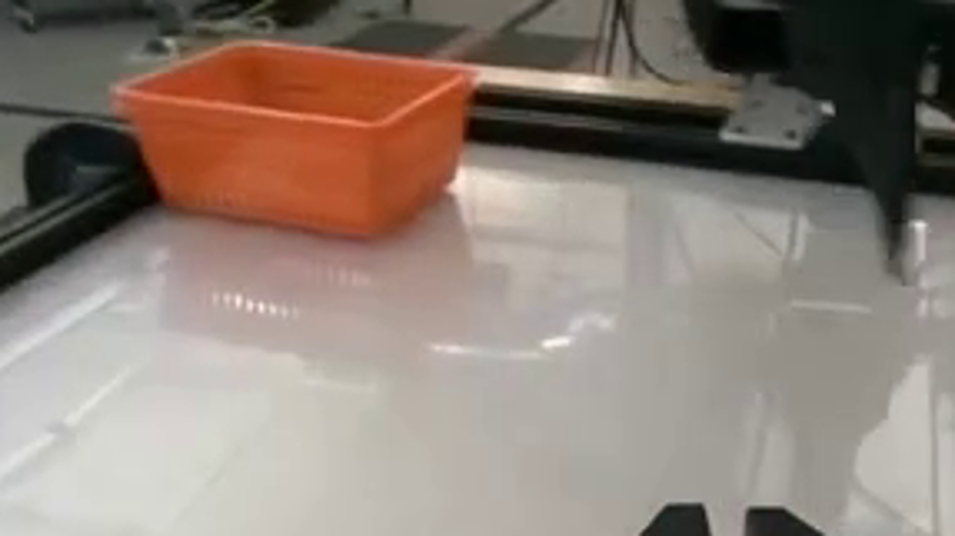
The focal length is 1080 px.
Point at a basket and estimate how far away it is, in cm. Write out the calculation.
Pixel: (301, 138)
Endpoints: (124, 116), (458, 157)
Size in pixels = √((458 − 124)² + (157 − 116)²) = 337 px
Physical size ≈ 19.3 cm
Distance = focal length × physical size / size in pixels = 1080 × 19.3 / 337 = 61.9 cm
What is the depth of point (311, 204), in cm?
61.9
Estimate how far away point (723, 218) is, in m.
0.683
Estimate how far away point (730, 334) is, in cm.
54.2
